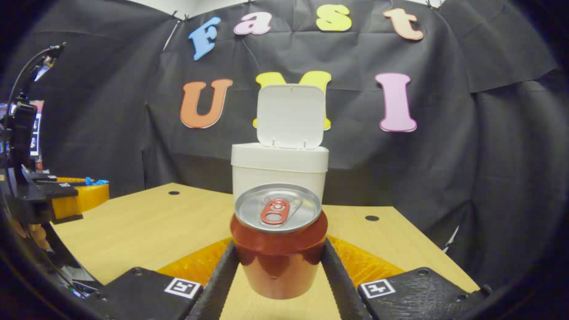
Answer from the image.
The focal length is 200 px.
Query: How far is the bin located at (279, 170) from where the picture was taken? (in centimetres) No need to be exact.
Result: 38cm
Query: How far is the red pop can located at (278, 247) from where the picture was taken? (in centimetres) No need to be exact.
Result: 10cm
Query: How far is the point at (172, 232) from where the picture was taken? (in centimetres) No need to be exact.
Result: 48cm
Query: How far is the point at (191, 264) from where the picture was taken? (in centimetres) No need to be exact.
Result: 10cm
Query: How far is the point at (297, 48) from where the picture was taken? (in centimetres) No need to be exact.
Result: 83cm
